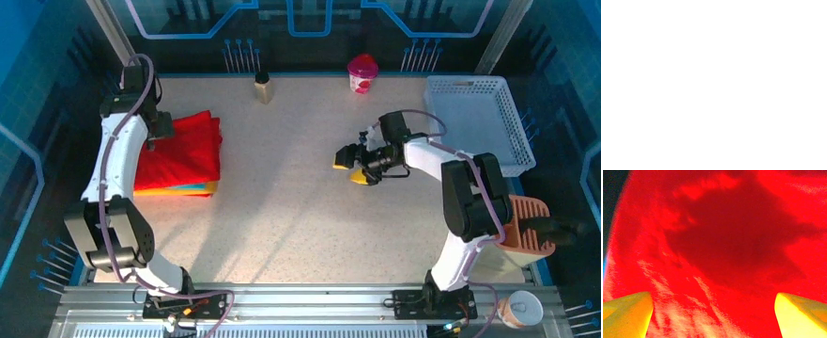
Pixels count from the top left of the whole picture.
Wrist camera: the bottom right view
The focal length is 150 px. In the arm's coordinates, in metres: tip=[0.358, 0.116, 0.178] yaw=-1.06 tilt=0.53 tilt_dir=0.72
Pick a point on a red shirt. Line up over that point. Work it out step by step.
Red shirt: at (722, 231)
Spot straight below the gripper: (719, 283)
Gap right in the image ≈ 0.002 m
Gap up in the image ≈ 0.051 m
Image right, in the arm's axes = (cos(yaw), sin(yaw)) = (cos(-1.06), sin(-1.06)) = (0.489, -0.872)
Image up, in the arm's axes = (-sin(yaw), cos(yaw)) = (0.872, 0.489)
Move = gap right * image right + gap up * image up = 0.002 * (0.489, -0.872) + 0.051 * (0.872, 0.489) = (0.045, 0.023) m
Goal = tip + move = (0.358, 0.116) + (0.045, 0.023) = (0.403, 0.139) m
Distance to move = sqrt(0.045^2 + 0.023^2) = 0.051 m
Lined up before the move (within 0.02 m)? 0.051 >= 0.02, so no
